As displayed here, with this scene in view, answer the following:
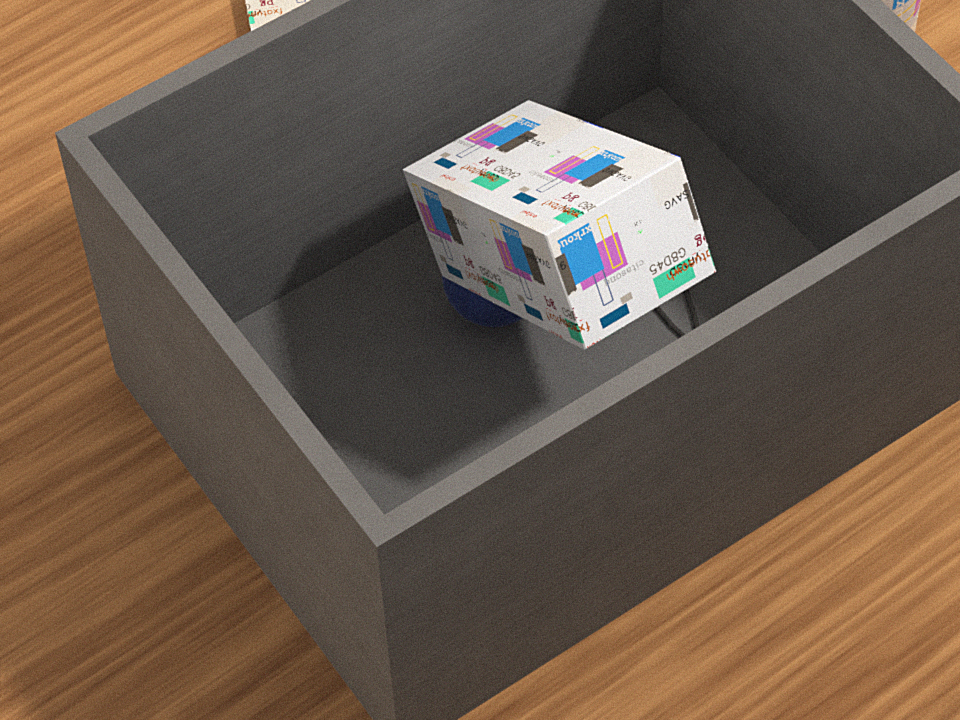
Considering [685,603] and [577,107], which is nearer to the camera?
[685,603]

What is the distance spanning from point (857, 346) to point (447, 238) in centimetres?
23.7

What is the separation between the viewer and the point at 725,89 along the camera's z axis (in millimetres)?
1495

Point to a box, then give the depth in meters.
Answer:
(561, 221), 1.264 meters

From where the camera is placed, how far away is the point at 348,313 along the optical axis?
4.847 feet

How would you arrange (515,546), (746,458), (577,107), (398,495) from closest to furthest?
(515,546) < (746,458) < (398,495) < (577,107)

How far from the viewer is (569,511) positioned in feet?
4.04

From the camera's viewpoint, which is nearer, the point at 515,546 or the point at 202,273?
the point at 515,546

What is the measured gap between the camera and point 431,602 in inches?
47.68

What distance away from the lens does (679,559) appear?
53.41 inches

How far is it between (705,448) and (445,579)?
0.532 ft

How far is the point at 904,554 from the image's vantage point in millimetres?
1381

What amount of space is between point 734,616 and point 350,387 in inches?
10.30

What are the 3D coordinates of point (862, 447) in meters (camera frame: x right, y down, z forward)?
(0.214, 0.049, 1.400)

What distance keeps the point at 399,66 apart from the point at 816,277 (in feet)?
0.98

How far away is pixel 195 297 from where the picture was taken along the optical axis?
121.8cm

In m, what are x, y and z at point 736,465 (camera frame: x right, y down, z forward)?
(0.135, 0.055, 1.313)

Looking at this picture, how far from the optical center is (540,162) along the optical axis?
133.5cm
